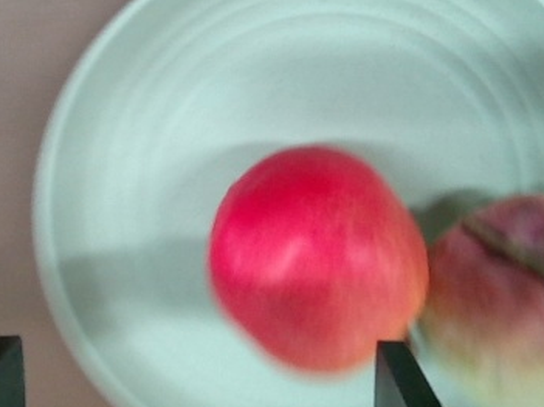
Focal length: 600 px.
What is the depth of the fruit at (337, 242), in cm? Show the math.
Real size ≈ 7.1 cm
Opposite edges: (241, 325), (394, 195)
Apparent size = sqrt((394 - 241)^2 + (325 - 195)^2) = 201 px
Distance = focal length * real size / apparent size = 600 * 7.1 / 201 = 21.2 cm
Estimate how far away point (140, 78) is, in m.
0.235
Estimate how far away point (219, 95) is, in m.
0.244
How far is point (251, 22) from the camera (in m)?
0.235
